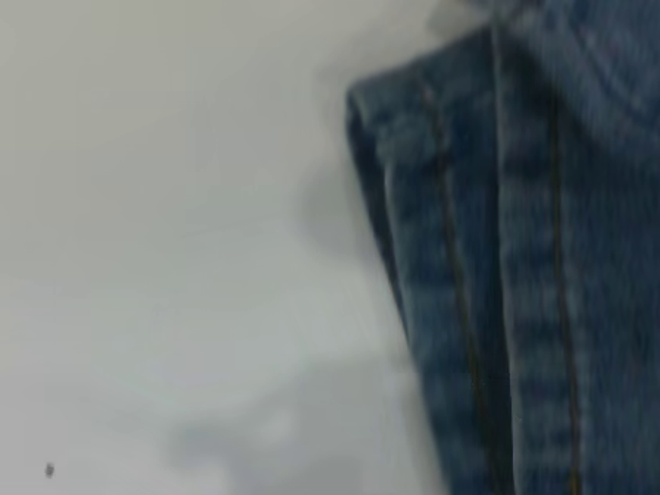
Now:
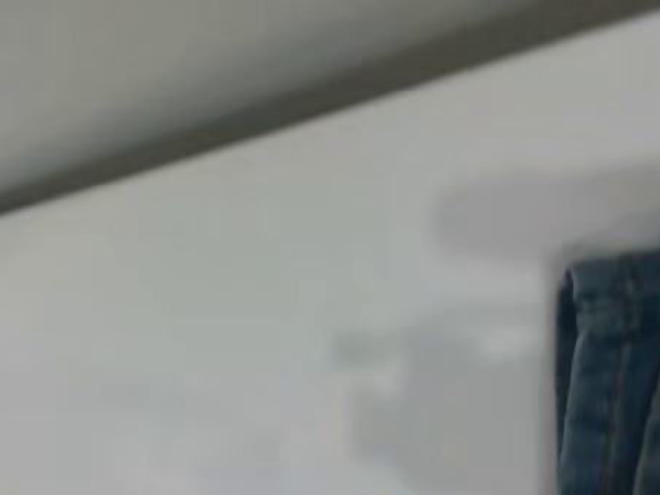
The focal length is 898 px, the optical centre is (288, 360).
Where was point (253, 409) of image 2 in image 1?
out of view
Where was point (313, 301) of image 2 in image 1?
[32, 73]
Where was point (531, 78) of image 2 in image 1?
out of view
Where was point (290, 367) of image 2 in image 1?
[5, 161]
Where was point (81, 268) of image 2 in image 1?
out of view
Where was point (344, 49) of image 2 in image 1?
out of view
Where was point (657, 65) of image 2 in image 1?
out of view
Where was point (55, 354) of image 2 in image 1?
out of view
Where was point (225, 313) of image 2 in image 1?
out of view
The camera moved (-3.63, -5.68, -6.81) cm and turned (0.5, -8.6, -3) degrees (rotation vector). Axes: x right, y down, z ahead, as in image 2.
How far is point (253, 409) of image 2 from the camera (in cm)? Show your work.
Same point in image 1: out of view, so can't triangulate
Depth ≈ 32.0 cm
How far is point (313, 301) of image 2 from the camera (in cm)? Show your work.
Same point in image 1: (32, 73)
Lens distortion: small
With the camera's turn undone = (32, 73) rotated by (-0.5, 8.6, 3) degrees = (188, 81)
Parallax in y = 81 - 301 = -220 px
Pixels from centre = 81 - 360 = -279 px
Depth = (focal length * move down - pixels from centre * move ahead) / parallax = (898 * (-5.68) - (-279) * (-6.81)) / (-220) = (-5100.64 - 1899.99) / (-220) = -7000.63 / (-220) = 31.8 cm
